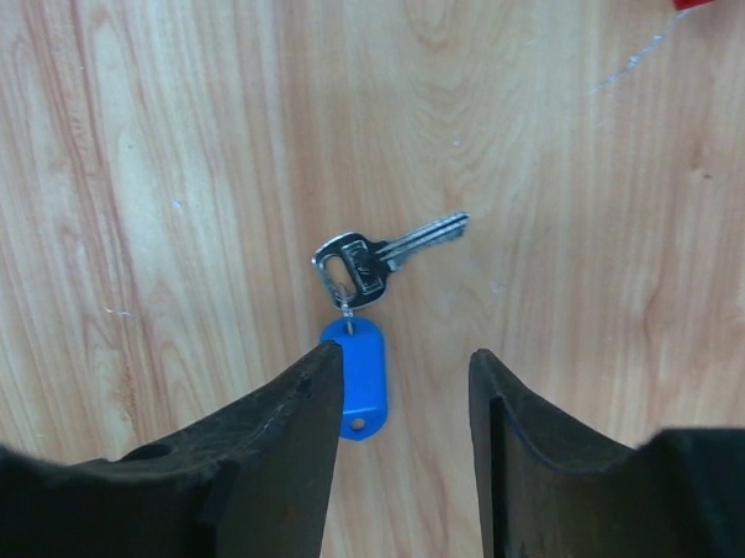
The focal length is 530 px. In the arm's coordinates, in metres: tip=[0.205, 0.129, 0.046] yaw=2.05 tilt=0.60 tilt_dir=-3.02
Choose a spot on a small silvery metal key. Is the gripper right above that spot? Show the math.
Small silvery metal key: at (374, 259)
Going straight down, the gripper lands at: (384, 312)
Offset right in the picture ≈ -0.003 m
Offset up in the picture ≈ 0.021 m
Picture right, in the arm's axes = (cos(yaw), sin(yaw)) = (cos(2.05), sin(2.05)) = (-0.461, 0.887)
Picture up, in the arm's axes = (-sin(yaw), cos(yaw)) = (-0.887, -0.461)
Move = offset right × picture right + offset up × picture up = -0.003 × (-0.461, 0.887) + 0.021 × (-0.887, -0.461) = (-0.017, -0.012) m
Target = tip + move = (0.205, 0.129) + (-0.017, -0.012) = (0.188, 0.117) m
Distance to move = √((-0.017)² + (-0.012)²) = 0.021 m
Lined up (within 0.02 m)? 0.021 ≥ 0.02, so no
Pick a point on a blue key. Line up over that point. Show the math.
Blue key: at (363, 344)
Going straight down, the gripper lands at: (384, 312)
Offset right in the picture ≈ -0.009 m
Offset up in the picture ≈ -0.008 m
Picture right, in the arm's axes = (cos(yaw), sin(yaw)) = (cos(2.05), sin(2.05)) = (-0.461, 0.887)
Picture up, in the arm's axes = (-sin(yaw), cos(yaw)) = (-0.887, -0.461)
Move = offset right × picture right + offset up × picture up = -0.009 × (-0.461, 0.887) + (-0.008) × (-0.887, -0.461) = (0.011, -0.004) m
Target = tip + move = (0.205, 0.129) + (0.011, -0.004) = (0.216, 0.125) m
Distance to move = √(0.011² + (-0.004)²) = 0.012 m
Lined up before moving (within 0.02 m)? 0.012 < 0.02, so yes
